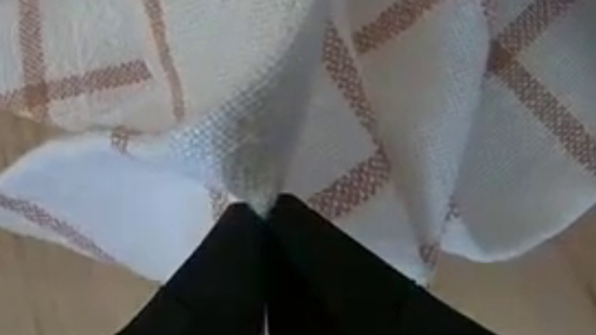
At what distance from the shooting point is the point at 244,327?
67mm

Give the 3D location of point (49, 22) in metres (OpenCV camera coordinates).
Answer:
(-0.068, -0.040, 0.186)

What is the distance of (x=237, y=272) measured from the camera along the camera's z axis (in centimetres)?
7.8

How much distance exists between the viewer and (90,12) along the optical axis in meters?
0.18

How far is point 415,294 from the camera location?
0.248 feet

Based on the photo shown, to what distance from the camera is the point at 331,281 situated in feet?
0.26

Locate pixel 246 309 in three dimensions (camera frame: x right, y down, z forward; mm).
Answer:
(-5, 14, 71)

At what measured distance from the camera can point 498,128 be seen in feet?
0.55

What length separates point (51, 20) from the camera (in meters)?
0.19

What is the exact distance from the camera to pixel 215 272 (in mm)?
77

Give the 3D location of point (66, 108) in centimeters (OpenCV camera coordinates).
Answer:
(-6.3, -1.6, 18.7)

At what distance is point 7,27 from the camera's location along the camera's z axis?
188 mm
